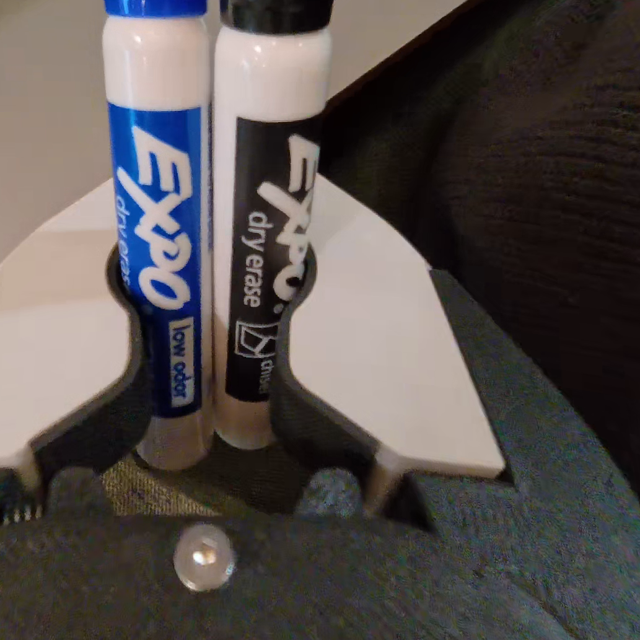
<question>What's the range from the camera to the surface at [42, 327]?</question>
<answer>7.5 cm</answer>
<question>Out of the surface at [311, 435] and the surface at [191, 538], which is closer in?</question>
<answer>the surface at [191, 538]</answer>
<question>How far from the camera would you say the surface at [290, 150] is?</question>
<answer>7.3 cm</answer>
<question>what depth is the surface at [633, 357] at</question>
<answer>17.6 cm</answer>
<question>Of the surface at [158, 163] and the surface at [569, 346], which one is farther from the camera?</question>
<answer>the surface at [569, 346]</answer>
